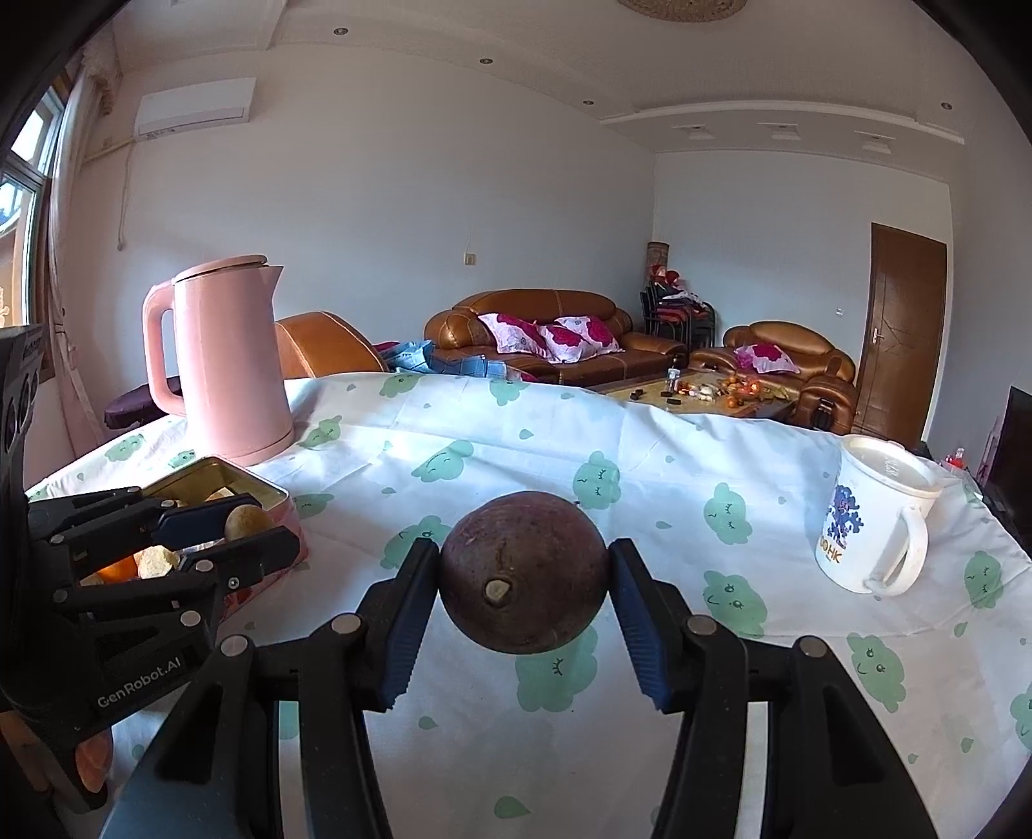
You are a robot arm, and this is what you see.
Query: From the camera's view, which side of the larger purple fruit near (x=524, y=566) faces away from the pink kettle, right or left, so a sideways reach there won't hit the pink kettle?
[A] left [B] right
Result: B
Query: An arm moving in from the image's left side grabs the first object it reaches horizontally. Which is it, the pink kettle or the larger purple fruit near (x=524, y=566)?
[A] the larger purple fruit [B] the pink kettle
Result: B
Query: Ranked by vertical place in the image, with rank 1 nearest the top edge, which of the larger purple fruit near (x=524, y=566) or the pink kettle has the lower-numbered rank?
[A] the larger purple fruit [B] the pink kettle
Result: B
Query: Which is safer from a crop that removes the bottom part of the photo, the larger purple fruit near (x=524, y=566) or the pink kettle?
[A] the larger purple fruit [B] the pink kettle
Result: B
